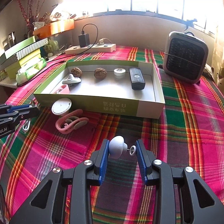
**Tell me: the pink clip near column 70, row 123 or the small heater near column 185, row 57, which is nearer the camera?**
the pink clip

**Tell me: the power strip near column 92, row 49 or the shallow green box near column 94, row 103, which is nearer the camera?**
the shallow green box

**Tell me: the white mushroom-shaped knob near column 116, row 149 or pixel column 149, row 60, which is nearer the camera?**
the white mushroom-shaped knob near column 116, row 149

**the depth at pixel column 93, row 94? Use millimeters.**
207 millimeters

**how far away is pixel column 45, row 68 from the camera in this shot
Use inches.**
14.4 inches

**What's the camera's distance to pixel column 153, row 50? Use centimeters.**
48.8 centimeters

